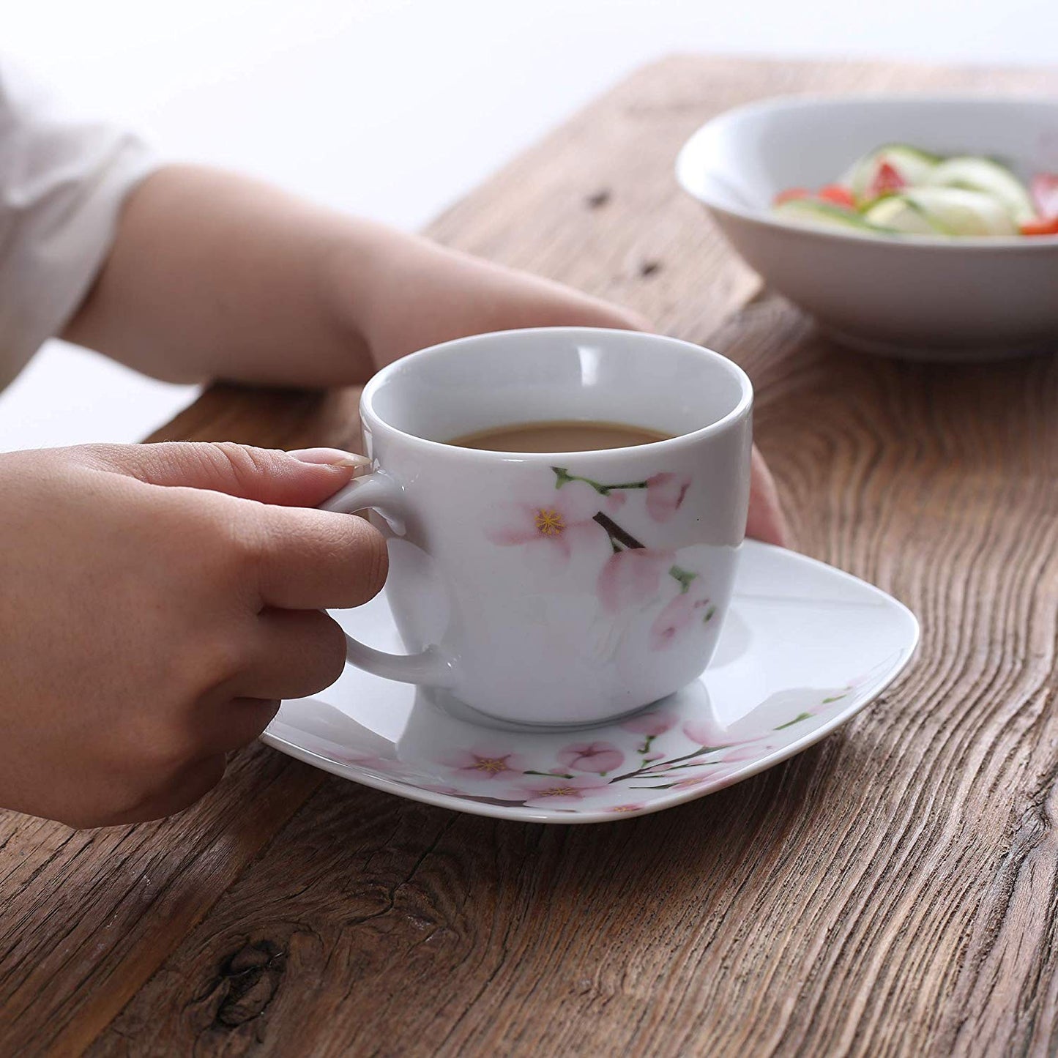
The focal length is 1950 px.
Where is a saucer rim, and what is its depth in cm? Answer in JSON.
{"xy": [673, 794], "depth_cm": 37.8}
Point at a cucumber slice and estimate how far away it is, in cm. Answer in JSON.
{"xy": [943, 213], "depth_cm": 59.1}
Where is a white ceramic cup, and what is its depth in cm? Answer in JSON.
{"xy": [556, 520], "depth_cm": 38.5}
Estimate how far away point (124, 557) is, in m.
0.365
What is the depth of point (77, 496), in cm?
37.0
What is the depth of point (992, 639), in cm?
45.6
